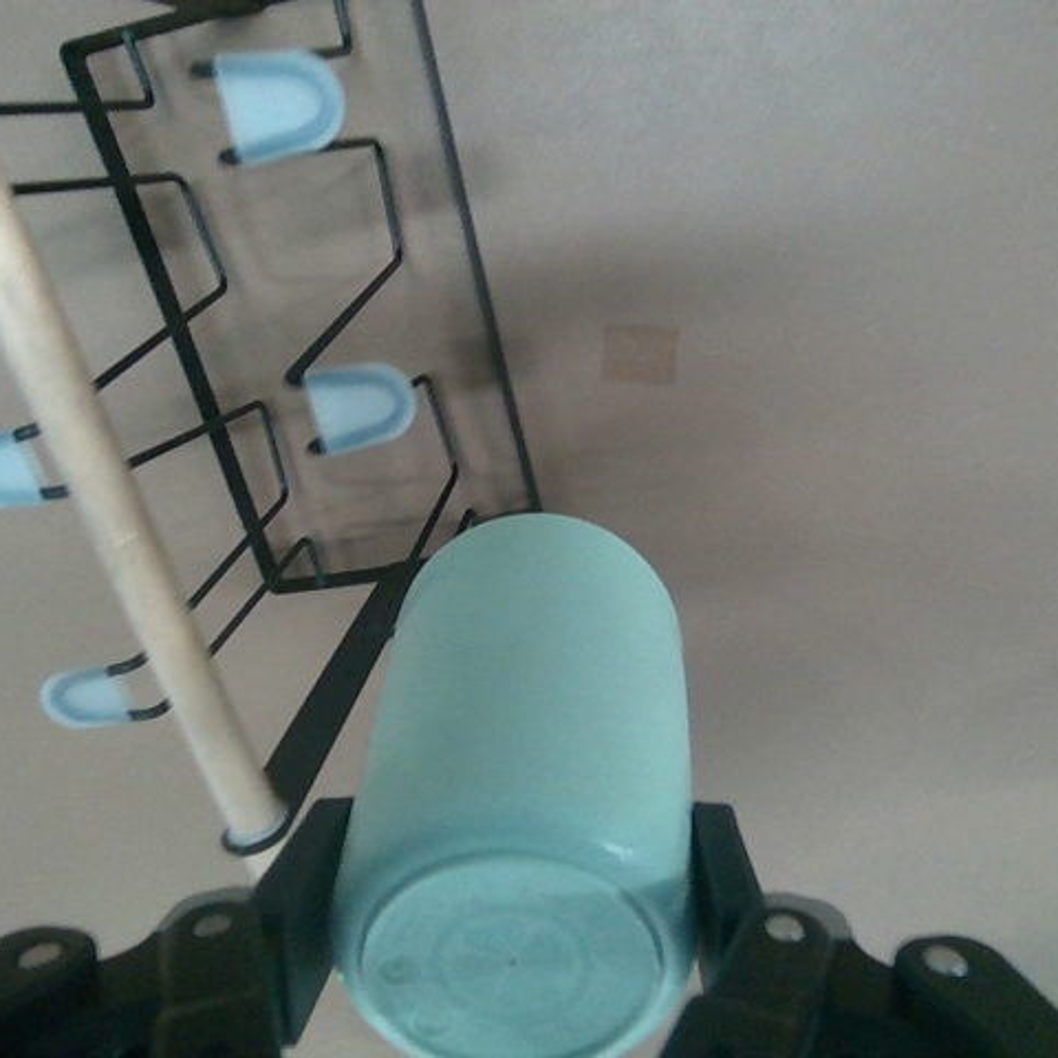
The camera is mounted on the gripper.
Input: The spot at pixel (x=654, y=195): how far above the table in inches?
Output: Its height is 0.0 inches.
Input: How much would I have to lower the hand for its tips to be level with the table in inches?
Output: The drop is 8.7 inches.
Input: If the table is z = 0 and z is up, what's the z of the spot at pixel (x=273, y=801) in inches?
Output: It's 6.6 inches up.
